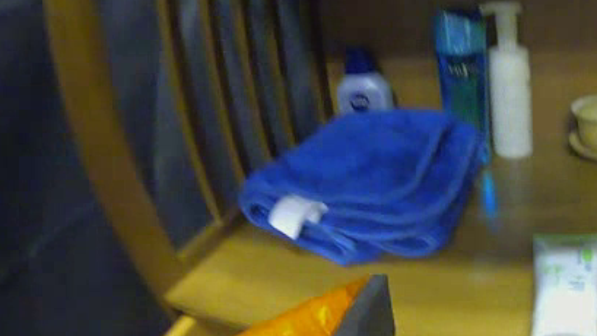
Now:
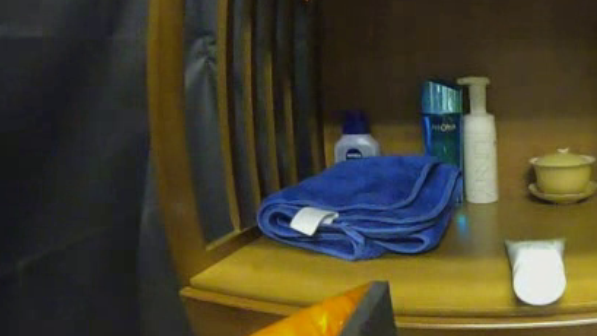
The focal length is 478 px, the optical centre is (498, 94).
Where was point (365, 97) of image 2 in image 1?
[371, 27]
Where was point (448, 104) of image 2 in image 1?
[470, 40]
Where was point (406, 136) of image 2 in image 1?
[423, 73]
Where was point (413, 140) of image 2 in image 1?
[431, 81]
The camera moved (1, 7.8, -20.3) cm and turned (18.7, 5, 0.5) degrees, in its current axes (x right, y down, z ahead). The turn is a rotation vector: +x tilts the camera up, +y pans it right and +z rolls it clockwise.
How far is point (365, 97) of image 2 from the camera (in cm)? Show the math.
Match in image 1: (371, 27)
Lens distortion: too large to triangulate
Depth ≈ 72.3 cm
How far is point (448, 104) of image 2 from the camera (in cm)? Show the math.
Match in image 1: (470, 40)
Lens distortion: too large to triangulate
Depth ≈ 63.9 cm
